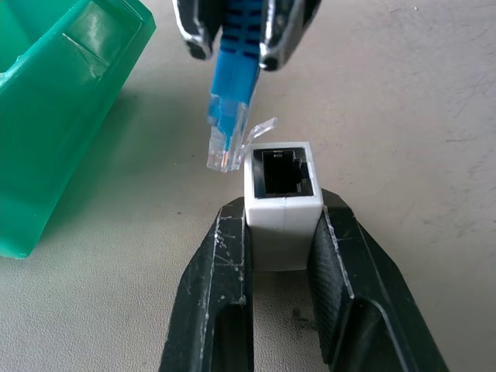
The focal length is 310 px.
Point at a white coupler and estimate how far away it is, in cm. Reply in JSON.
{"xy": [280, 203], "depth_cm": 6.9}
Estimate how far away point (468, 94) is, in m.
0.139
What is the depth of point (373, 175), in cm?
11.3
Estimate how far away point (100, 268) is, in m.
0.096
